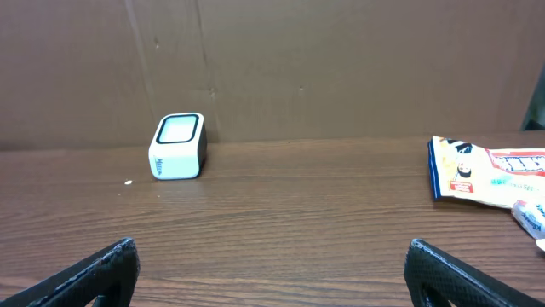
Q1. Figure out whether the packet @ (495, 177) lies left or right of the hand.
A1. right

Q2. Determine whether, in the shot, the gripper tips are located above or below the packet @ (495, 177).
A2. below

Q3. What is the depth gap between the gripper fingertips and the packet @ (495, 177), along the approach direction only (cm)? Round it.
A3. around 26cm

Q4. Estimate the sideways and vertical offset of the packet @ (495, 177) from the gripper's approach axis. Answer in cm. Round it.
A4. right 31cm, down 12cm

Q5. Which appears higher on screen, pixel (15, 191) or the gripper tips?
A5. pixel (15, 191)

